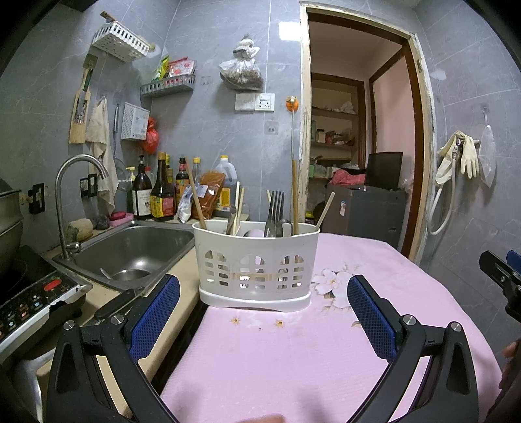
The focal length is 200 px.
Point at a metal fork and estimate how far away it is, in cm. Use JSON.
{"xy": [276, 211], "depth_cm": 26.7}
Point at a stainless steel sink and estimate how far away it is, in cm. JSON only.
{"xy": [129, 250], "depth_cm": 61.5}
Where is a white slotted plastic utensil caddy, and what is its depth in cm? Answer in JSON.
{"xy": [257, 266], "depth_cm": 27.0}
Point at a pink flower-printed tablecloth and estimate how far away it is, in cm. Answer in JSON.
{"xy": [293, 358], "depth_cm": 19.8}
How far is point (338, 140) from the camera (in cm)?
197.0
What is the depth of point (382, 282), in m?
0.357
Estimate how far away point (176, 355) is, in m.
0.201
